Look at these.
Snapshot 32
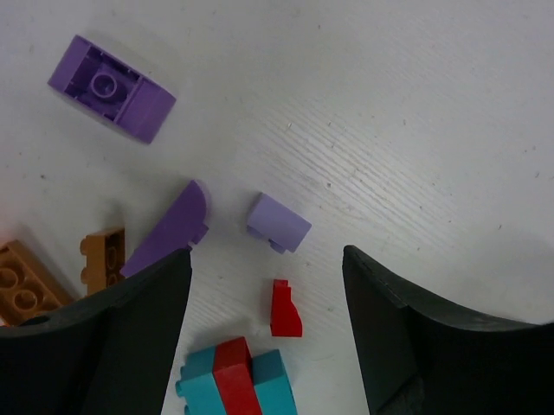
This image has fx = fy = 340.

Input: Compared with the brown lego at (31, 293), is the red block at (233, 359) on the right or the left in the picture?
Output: Right
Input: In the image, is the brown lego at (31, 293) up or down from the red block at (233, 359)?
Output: Up
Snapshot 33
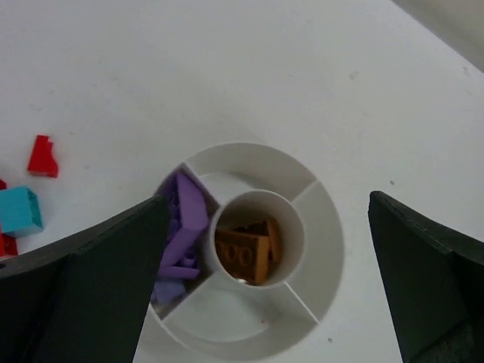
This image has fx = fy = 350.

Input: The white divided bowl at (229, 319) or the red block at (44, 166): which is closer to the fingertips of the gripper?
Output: The white divided bowl
